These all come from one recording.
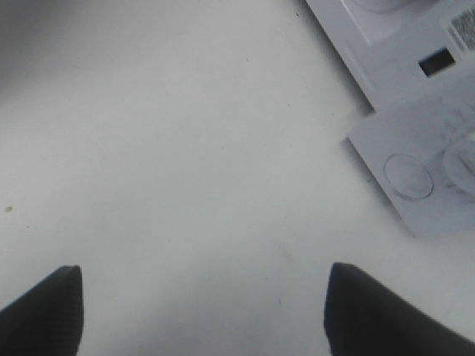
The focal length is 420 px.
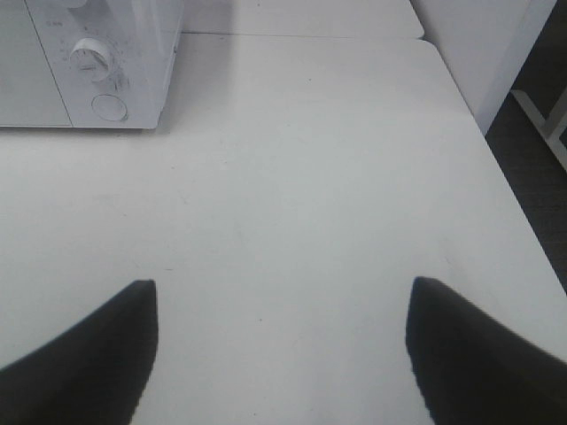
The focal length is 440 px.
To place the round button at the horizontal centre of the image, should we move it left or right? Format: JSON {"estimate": "right"}
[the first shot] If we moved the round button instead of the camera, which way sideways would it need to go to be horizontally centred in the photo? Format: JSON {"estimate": "left"}
